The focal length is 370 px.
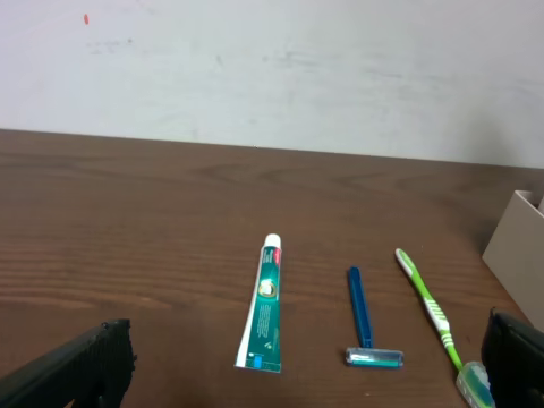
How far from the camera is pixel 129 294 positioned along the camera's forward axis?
32.5 centimetres

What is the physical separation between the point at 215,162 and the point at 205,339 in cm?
31.5

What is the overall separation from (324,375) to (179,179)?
1.070 feet

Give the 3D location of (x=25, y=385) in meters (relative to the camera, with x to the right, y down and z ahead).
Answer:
(-0.041, 0.030, 0.064)

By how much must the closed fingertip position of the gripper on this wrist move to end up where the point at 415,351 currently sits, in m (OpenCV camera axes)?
(0.111, 0.088, 0.197)

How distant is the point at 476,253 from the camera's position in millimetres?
416

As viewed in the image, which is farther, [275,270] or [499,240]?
[499,240]

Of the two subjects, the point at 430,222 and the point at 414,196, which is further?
the point at 414,196

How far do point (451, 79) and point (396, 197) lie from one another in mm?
221

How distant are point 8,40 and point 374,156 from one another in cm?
56.0

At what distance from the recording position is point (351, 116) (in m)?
0.589

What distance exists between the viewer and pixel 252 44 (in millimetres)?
528

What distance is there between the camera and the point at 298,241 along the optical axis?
407mm

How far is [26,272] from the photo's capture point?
1.114 ft

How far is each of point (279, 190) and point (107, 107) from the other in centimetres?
29.7

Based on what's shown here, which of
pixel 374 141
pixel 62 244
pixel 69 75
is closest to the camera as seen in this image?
pixel 62 244

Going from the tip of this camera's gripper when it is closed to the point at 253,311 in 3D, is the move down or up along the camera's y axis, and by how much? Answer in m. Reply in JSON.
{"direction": "down", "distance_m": 0.055}

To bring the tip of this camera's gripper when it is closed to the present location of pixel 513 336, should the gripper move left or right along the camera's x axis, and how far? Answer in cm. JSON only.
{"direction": "right", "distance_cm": 4.8}

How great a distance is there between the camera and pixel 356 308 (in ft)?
1.045

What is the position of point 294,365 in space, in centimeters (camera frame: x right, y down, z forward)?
(1.7, 12.2, 27.6)

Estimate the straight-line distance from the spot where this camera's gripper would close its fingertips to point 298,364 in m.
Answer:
0.203

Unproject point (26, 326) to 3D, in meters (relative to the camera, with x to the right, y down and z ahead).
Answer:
(-0.185, 0.093, 0.291)

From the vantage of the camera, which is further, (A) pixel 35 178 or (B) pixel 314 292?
(A) pixel 35 178

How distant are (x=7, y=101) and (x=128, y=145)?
18.0cm

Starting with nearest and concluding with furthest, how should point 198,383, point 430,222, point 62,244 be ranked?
point 198,383 < point 62,244 < point 430,222

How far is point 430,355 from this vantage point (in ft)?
0.951

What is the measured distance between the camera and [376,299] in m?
0.340
